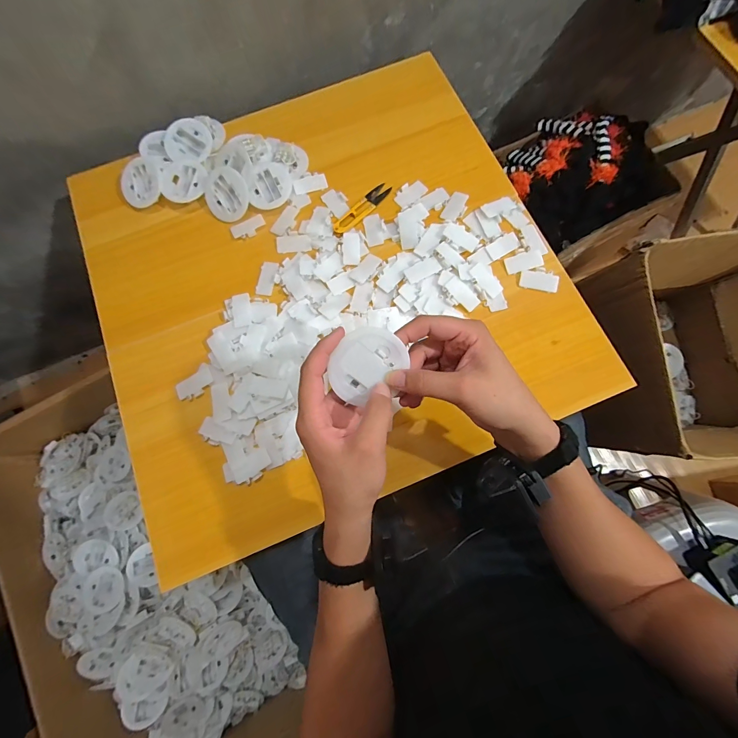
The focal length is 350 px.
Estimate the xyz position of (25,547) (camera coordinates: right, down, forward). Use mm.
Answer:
(-630, 328, 634)

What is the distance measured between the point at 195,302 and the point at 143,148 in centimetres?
24.6

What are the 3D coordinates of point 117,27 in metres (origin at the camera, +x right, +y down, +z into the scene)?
(-0.321, -0.436, 0.440)

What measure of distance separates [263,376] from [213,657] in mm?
534

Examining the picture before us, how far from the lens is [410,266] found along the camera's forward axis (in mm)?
458

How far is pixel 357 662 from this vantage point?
290mm

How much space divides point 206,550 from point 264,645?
1.522 ft

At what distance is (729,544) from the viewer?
0.516m

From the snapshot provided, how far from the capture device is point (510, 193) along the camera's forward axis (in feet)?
1.595

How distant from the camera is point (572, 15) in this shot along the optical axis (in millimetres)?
658

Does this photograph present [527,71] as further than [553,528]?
Yes

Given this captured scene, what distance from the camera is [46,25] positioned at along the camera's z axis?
1.340 feet

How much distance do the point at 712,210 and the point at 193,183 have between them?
4.574ft

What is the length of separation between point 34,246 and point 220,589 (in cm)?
71.6

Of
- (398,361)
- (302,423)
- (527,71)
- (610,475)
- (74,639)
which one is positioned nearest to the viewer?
(302,423)

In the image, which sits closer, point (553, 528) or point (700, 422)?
point (553, 528)

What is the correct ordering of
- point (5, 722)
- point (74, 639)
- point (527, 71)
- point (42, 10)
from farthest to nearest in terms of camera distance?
1. point (527, 71)
2. point (74, 639)
3. point (5, 722)
4. point (42, 10)

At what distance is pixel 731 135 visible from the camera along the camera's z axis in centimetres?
71.4

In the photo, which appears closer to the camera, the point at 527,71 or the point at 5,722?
the point at 5,722

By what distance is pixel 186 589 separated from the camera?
0.599m

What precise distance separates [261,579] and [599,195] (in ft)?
2.887

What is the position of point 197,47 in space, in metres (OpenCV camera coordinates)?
(-0.242, -0.453, 0.486)

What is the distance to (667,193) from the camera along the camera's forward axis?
70.7cm
